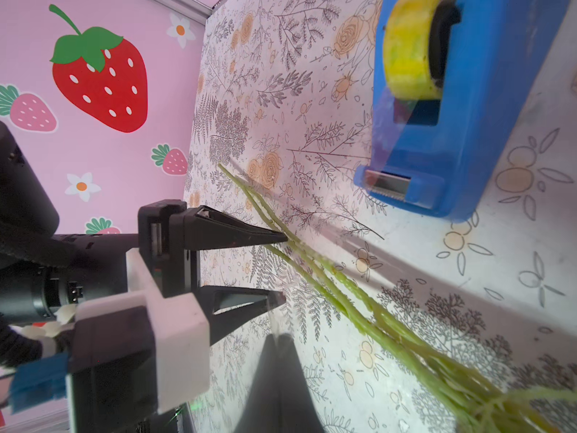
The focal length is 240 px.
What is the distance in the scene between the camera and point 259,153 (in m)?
0.307

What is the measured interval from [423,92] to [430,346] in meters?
0.125

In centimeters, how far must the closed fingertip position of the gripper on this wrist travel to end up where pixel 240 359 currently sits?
26.6

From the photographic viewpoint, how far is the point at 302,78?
0.244 m

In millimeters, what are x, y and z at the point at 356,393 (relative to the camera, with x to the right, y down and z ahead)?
(49, 119, 179)

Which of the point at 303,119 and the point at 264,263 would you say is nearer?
the point at 303,119

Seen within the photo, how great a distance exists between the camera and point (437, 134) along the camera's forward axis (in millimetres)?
112

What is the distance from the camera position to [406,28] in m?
0.096

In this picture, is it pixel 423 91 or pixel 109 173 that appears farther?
pixel 109 173

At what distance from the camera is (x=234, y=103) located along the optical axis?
0.372 metres

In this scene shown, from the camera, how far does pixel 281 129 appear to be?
271 millimetres

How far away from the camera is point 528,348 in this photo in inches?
4.37

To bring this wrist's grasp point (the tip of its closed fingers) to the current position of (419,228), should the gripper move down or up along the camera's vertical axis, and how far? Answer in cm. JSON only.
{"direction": "up", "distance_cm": 4.3}

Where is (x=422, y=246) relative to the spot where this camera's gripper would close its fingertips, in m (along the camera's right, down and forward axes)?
(0.082, -0.032, 0.051)

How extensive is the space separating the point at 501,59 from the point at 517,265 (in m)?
0.083

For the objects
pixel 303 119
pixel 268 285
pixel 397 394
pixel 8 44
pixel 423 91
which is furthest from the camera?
pixel 8 44

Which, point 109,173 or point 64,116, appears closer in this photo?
point 64,116

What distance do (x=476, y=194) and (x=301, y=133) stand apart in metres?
0.159

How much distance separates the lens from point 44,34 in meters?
0.430

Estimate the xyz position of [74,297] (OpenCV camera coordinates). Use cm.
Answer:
(-12.0, 4.2, 13.2)

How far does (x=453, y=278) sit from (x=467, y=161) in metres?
0.061

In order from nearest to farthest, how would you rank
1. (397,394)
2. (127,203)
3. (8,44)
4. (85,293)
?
1. (85,293)
2. (397,394)
3. (8,44)
4. (127,203)

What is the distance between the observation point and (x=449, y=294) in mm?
135

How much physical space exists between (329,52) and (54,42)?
56.1cm

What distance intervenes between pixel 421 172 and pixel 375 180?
0.022m

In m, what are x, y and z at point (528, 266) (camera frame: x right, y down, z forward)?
(0.106, 0.020, 0.112)

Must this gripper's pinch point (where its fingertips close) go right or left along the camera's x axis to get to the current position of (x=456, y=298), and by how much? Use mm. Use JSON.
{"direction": "right", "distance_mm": 92}
